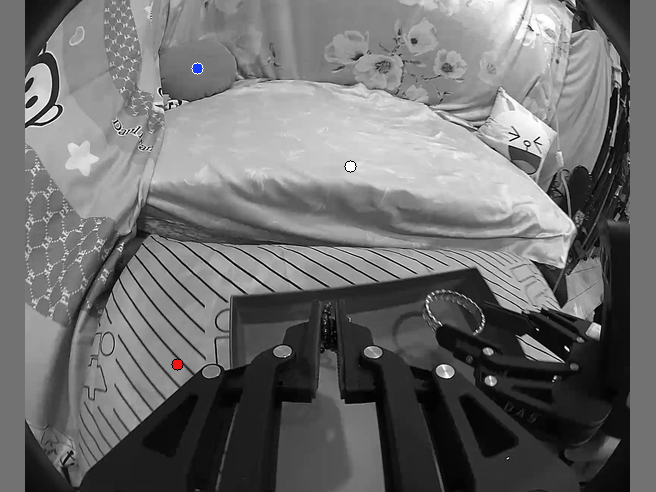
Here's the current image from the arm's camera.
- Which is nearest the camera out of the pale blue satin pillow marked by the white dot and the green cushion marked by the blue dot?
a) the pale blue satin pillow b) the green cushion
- a) the pale blue satin pillow
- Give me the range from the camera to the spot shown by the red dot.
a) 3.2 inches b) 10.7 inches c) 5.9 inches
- c) 5.9 inches
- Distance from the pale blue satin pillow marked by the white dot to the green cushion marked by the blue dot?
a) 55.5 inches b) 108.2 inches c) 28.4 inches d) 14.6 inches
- c) 28.4 inches
